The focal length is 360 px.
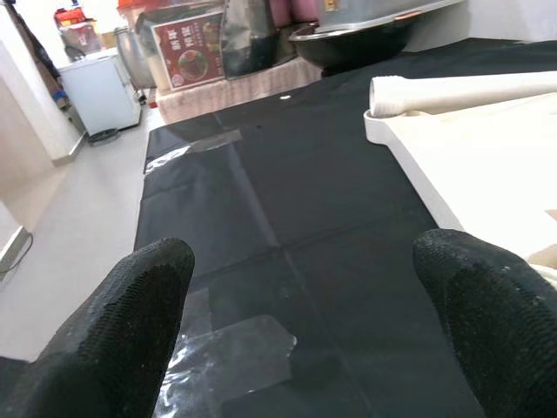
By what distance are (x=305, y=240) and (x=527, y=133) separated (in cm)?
26.2

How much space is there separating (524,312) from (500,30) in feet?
3.13

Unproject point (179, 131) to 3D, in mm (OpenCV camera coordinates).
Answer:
(-214, -165, 747)

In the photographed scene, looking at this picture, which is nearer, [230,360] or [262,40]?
[230,360]

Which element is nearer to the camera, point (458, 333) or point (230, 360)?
point (458, 333)

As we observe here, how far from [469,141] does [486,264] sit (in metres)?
0.37

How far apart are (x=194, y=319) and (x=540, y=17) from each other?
861 mm

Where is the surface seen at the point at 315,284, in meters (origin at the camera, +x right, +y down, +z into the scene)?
(0.028, 0.060, 0.292)

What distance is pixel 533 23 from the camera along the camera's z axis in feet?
2.37

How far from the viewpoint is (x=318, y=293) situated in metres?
0.28

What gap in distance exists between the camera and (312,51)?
3.005ft

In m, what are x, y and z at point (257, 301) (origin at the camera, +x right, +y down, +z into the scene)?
(-0.020, 0.074, 0.289)

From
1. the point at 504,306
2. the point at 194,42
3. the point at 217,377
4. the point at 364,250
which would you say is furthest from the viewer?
the point at 194,42

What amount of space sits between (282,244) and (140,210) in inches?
9.01

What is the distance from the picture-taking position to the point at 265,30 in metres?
1.07

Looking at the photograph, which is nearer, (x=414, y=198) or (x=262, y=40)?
(x=414, y=198)

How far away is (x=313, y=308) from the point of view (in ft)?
0.89

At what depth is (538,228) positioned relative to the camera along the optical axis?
0.24 meters

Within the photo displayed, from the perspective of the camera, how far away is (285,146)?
0.55m

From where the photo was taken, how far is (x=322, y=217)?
0.37 metres

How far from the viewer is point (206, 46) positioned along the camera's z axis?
3.569ft

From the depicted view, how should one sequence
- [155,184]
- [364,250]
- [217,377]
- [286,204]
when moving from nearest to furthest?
[217,377], [364,250], [286,204], [155,184]

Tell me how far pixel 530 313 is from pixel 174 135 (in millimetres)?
746
